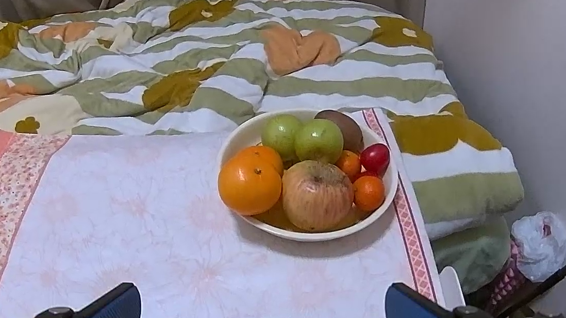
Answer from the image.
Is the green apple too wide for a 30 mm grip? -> Yes.
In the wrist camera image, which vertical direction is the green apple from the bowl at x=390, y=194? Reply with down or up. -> Up.
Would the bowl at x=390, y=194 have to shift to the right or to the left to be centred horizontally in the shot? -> Left.
